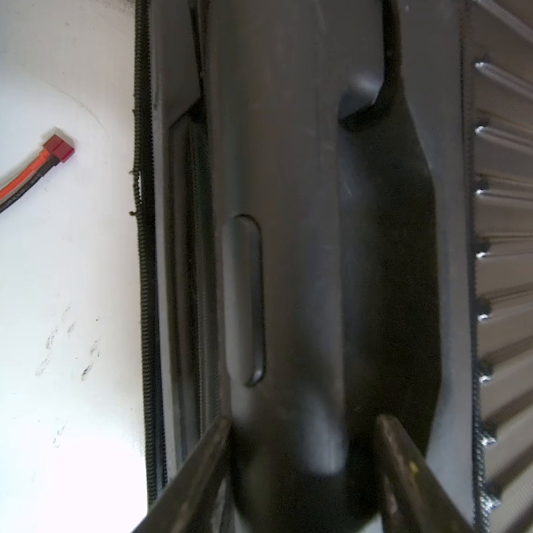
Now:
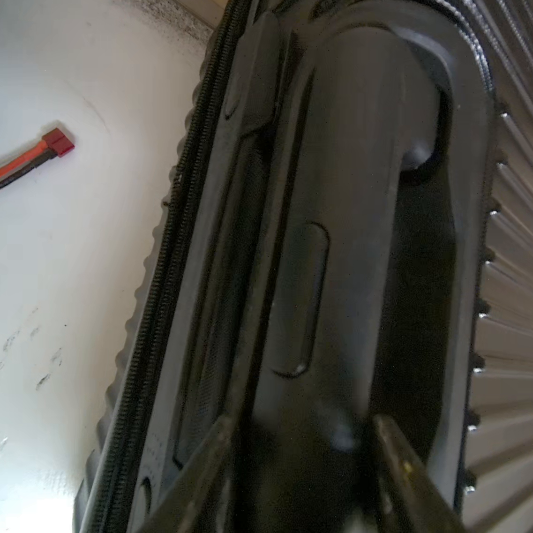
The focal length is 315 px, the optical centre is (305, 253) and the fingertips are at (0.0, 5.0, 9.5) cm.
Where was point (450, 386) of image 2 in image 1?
[447, 344]
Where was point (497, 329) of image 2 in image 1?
[505, 262]
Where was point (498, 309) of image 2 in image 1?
[504, 241]
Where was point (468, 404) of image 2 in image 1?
[476, 356]
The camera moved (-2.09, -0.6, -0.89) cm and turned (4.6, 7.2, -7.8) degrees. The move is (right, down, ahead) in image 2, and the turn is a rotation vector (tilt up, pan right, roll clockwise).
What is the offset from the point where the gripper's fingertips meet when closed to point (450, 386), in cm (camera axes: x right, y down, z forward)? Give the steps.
Match in image 1: (447, 344)
Lens distortion: small
Corrected for the turn = (447, 344) rotated by (-4.6, -7.2, 7.8) degrees = (390, 383)
Shift in x = 390 - 450 = -60 px
Pixels from centre = 390 - 305 = 85 px
Depth = (focal length * move right - pixels from centre * move ahead) / shift = (315 * (-2.09) - 85 * (-0.89)) / (-60) = (-658.35 - (-75.65)) / (-60) = -582.7 / (-60) = 9.7 cm
Right of the camera ≈ 4.5 cm
Down from the camera ≈ 3.8 cm
From the fingertips = (right, down, depth) - fingertips = (4.5, 3.8, 9.7) - (0.0, 5.0, 9.5) = (4.5, -1.2, 0.2) cm
Between the fingers? maybe
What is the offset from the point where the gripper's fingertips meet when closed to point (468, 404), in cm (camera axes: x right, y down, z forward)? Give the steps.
Match in image 1: (476, 356)
Lens distortion: small
Corrected for the turn = (476, 356) rotated by (-4.6, -7.2, 7.8) degrees = (416, 398)
Shift in x = 416 - 468 = -52 px
Pixels from centre = 416 - 305 = 111 px
Depth = (focal length * move right - pixels from centre * move ahead) / shift = (315 * (-2.09) - 111 * (-0.89)) / (-52) = (-658.35 - (-98.79)) / (-52) = -559.56 / (-52) = 10.8 cm
Right of the camera ≈ 5.6 cm
Down from the camera ≈ 4.9 cm
From the fingertips = (right, down, depth) - fingertips = (5.6, 4.9, 10.8) - (0.0, 5.0, 9.5) = (5.6, -0.1, 1.3) cm
Between the fingers? no
